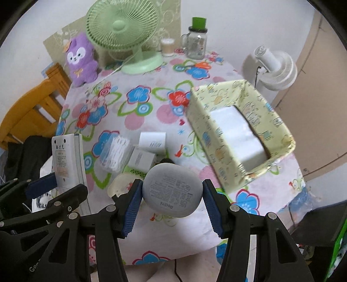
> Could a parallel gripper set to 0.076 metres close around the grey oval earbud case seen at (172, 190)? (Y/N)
Y
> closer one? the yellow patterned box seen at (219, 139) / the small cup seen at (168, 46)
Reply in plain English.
The yellow patterned box is in front.
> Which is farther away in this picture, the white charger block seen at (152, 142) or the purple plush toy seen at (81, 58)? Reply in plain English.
The purple plush toy, by depth.
